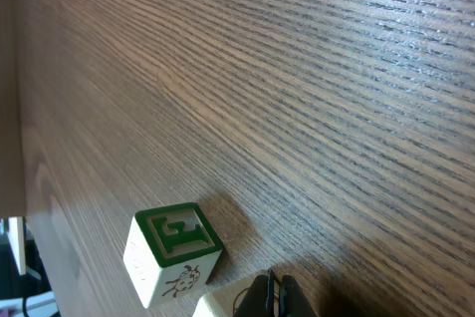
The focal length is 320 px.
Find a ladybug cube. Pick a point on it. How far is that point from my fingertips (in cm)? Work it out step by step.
Where the fingertips would meet: pixel (275, 290), depth ≈ 9.5 cm
Ladybug cube: pixel (173, 250), depth ≈ 12.7 cm
Ahead = object depth − fingertip depth = 12.7 − 9.5 = 3.2 cm
Right of the fingertips ≈ -4.0 cm
Down from the fingertips ≈ -0.4 cm
Total distance = √(ahead² + right² + down²) = √(3.2² + (-4.0)² + (-0.4)²) = 5.1 cm
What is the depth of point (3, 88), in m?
0.487
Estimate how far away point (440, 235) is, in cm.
7.6
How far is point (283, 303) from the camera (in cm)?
7.5
